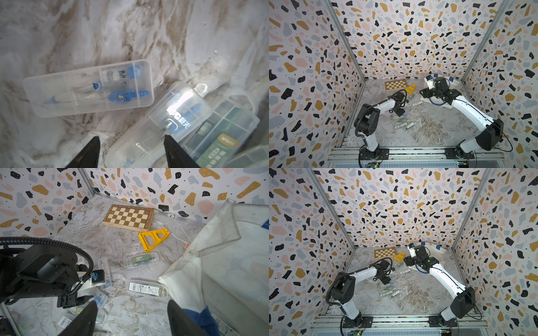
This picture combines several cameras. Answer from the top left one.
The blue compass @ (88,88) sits 6.9 cm from the gripper's fingertips.
